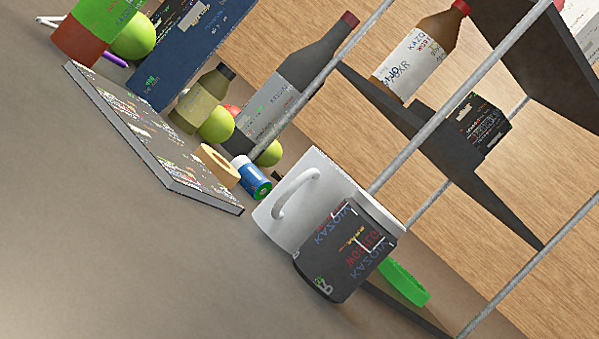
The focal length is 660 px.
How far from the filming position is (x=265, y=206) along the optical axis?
2.625 ft

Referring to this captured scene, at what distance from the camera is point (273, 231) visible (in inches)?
30.85

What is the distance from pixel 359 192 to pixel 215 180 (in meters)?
0.164

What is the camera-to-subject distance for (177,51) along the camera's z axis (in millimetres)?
898

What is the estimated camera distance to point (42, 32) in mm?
786

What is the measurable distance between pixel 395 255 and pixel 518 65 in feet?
2.310

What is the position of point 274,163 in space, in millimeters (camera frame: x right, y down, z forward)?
(-46, -12, 1212)

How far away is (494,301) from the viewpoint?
3.678 ft

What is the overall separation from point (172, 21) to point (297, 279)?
1.859 feet

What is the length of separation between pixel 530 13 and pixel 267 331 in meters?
0.559

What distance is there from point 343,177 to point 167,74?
0.299m

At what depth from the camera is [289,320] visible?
57.1 centimetres

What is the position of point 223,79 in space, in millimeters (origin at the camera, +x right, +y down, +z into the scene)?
(-107, -127, 937)

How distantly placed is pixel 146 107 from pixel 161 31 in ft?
1.082

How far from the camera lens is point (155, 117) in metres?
0.804

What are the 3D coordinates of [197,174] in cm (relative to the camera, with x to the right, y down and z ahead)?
(-11.0, 0.6, 71.4)

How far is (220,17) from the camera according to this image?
2.934ft

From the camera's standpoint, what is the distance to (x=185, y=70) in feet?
2.965
